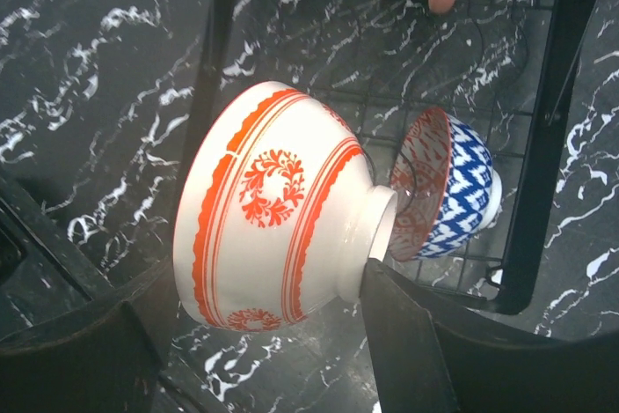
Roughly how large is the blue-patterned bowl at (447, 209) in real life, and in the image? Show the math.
True span: about 9.4 cm
Edge pixels: (444, 255), (448, 115)
Apparent span = sqrt((448 - 444)^2 + (255 - 115)^2) = 140 px
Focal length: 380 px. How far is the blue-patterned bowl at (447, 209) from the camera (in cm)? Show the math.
Distance = focal length * true span / apparent span = 380 * 9.4 / 140 = 25.5 cm
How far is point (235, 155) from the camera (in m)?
0.126
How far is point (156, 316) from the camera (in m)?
0.116
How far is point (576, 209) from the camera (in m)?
0.333
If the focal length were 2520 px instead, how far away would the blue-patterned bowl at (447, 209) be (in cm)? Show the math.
Distance = focal length * true span / apparent span = 2520 * 9.4 / 140 = 169.2 cm
